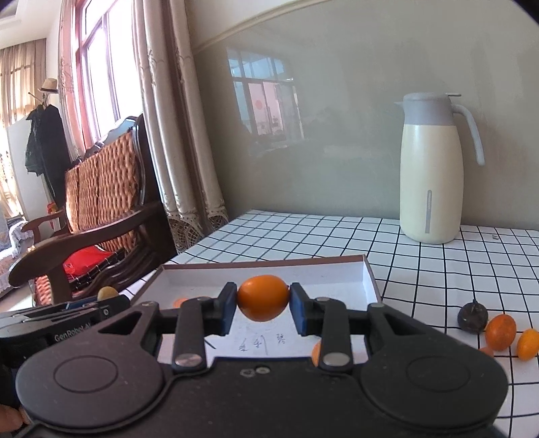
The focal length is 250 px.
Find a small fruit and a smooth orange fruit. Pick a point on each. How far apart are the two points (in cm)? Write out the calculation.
Small fruit: pixel (468, 315), depth ≈ 20.4 cm
Smooth orange fruit: pixel (262, 295), depth ≈ 12.4 cm
Difference in the image plane ≈ 24.5 cm
Depth difference = 20.4 - 12.4 = 8.0 cm
Distance = √(difference in the image plane² + depth difference²) = √(24.5² + 8.0²) = 25.8 cm
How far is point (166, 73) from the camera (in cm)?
58.7
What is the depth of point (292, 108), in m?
0.569
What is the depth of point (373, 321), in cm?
7.6
